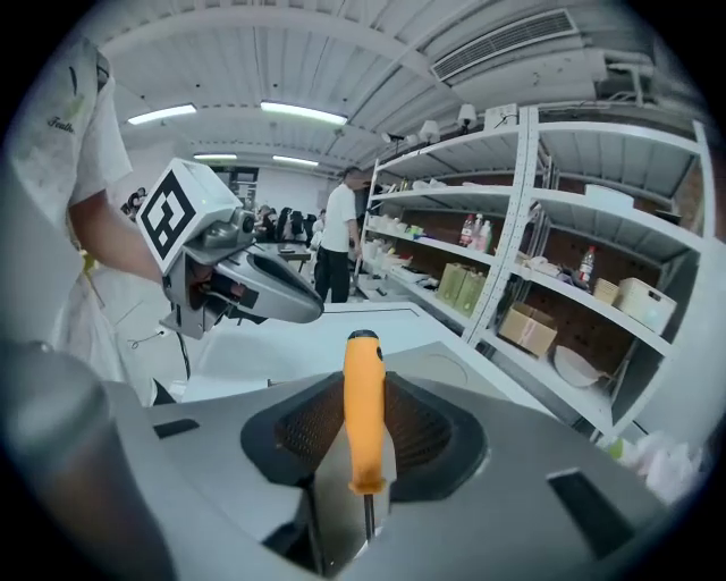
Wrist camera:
1. How far is the orange handle near (364, 414) from me, looking through this camera in meters? No need to be exact.
0.1 m
2. What is the distance between the orange handle near (364, 414) and the spot at pixel (357, 288), measured point to point?
[1] 2.3 m
[2] 3.3 m
1
3. Estimate how far from the lens the spot at pixel (416, 161) is.
[1] 2.9 m
[2] 1.5 m
2
4. Give the depth of the spot at pixel (357, 288) relative to the camera.
[1] 3.8 m
[2] 1.6 m
[3] 2.4 m
3
